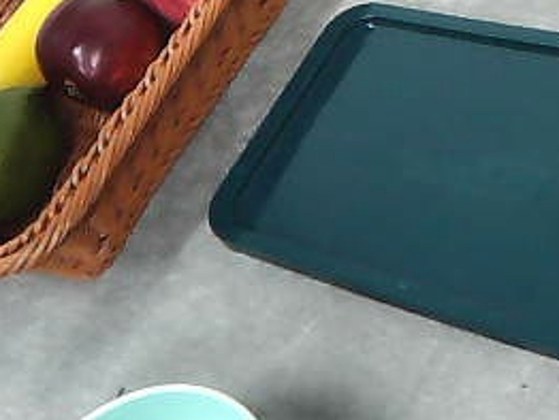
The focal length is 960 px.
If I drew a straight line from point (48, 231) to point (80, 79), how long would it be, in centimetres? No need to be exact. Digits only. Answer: 11
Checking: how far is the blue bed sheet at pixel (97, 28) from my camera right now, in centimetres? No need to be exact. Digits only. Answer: can't see any blue bed sheet
